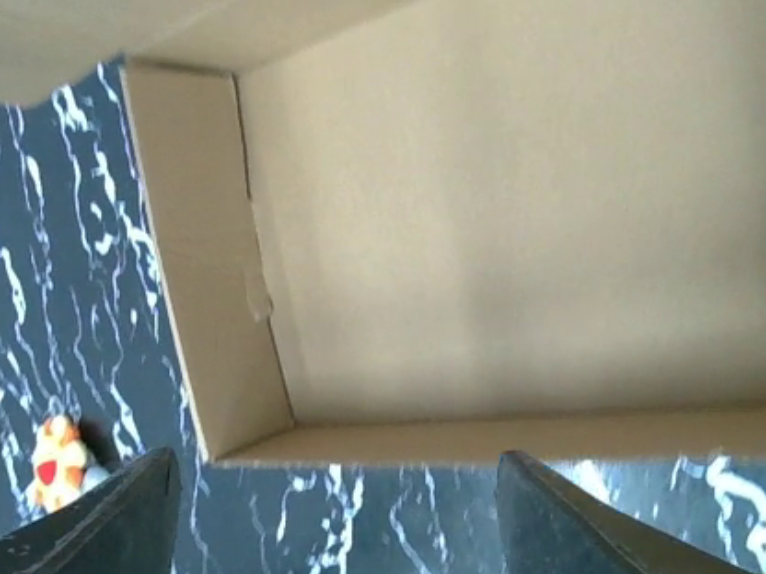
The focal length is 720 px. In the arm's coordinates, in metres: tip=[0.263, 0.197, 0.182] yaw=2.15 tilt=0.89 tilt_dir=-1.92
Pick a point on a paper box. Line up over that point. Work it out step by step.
Paper box: at (544, 192)
Where the gripper would land: (593, 354)
Offset right in the picture ≈ -0.022 m
Offset up in the picture ≈ 0.062 m
Picture right, in the arm's axes = (cos(yaw), sin(yaw)) = (cos(2.15), sin(2.15)) = (-0.547, 0.837)
Picture up, in the arm's axes = (-sin(yaw), cos(yaw)) = (-0.837, -0.547)
Move = offset right × picture right + offset up × picture up = -0.022 × (-0.547, 0.837) + 0.062 × (-0.837, -0.547) = (-0.040, -0.052) m
Target = tip + move = (0.263, 0.197) + (-0.040, -0.052) = (0.223, 0.145) m
Distance to move = √((-0.040)² + (-0.052)²) = 0.066 m
Already lined up (within 0.02 m)? 0.066 ≥ 0.02, so no
